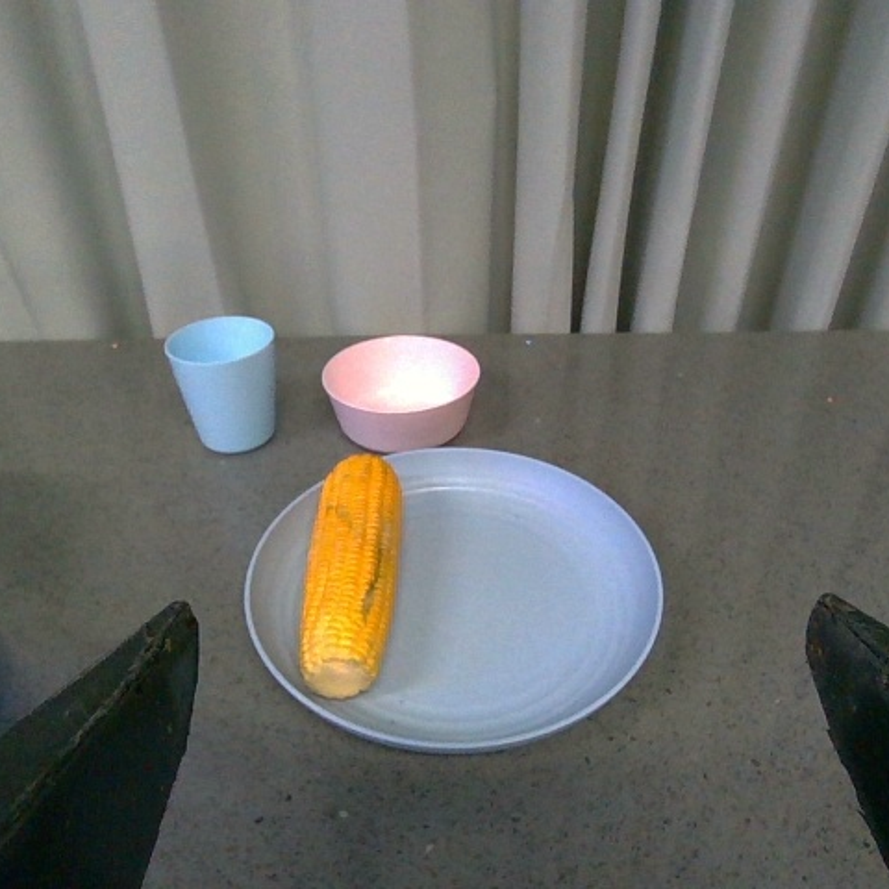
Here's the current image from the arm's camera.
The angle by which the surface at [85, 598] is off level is 0 deg.
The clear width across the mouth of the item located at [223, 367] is 70 mm.
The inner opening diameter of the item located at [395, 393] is 107 mm.
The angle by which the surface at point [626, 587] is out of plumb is 50 deg.
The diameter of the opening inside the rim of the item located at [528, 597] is 212 mm.
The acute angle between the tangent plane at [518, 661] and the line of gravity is 89 deg.
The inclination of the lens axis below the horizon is 33 deg.
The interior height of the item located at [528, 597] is 23 mm.
